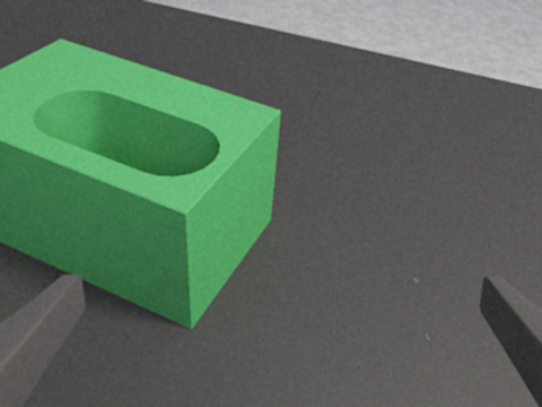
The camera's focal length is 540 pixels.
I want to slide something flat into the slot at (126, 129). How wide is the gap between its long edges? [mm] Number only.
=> 43
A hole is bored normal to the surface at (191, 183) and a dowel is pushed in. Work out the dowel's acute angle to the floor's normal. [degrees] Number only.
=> 0
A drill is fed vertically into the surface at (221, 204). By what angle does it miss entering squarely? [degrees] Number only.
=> 90
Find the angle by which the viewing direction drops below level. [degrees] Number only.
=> 42
